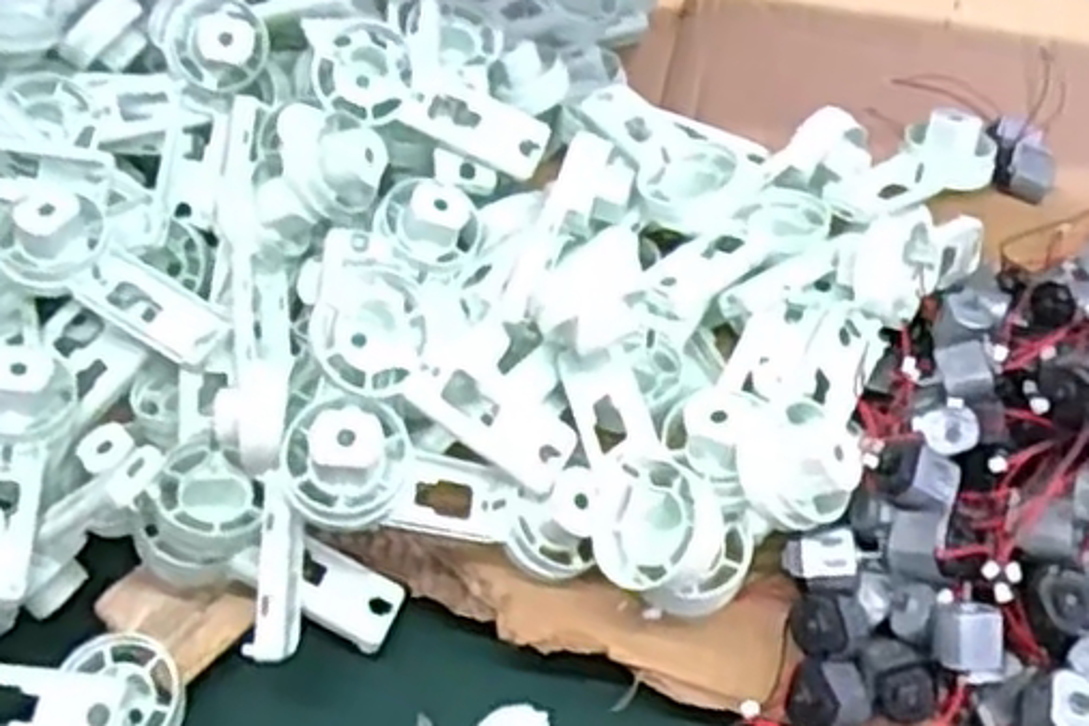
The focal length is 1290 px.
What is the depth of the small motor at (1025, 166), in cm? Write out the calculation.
Endpoints: (1022, 121), (1023, 202)
Physical size ≈ 3.5 cm
Size in pixels = √((1023 - 1022)² + (202 - 121)²) = 81 px
Depth = focal length × physical size / size in pixels = 1290 × 3.5 / 81 = 55.7 cm
